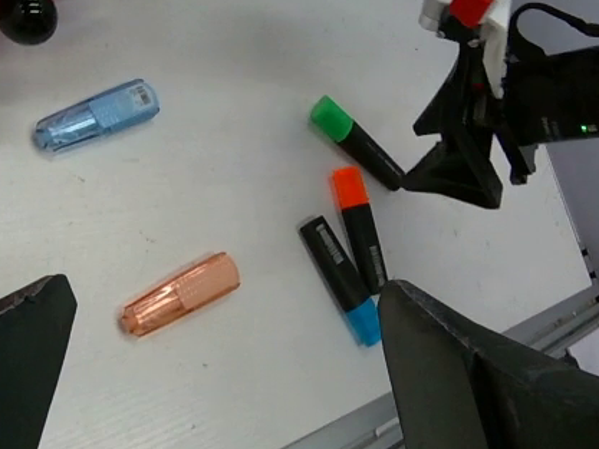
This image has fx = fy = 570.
[request] how far left-right is the orange capsule seen at [180, 294] relative to the hand
A. left: 34 mm
B. right: 34 mm
[reply] A. left: 34 mm
[request] How far does the blue capsule seen at [96, 116] sit from the gripper fingertips?
A. 136 mm
B. 231 mm
[reply] B. 231 mm
[request] How far forward along the gripper's axis does the orange capsule seen at [180, 294] sit relative to the gripper's fingertips?
A. 106 mm
B. 68 mm
[reply] A. 106 mm
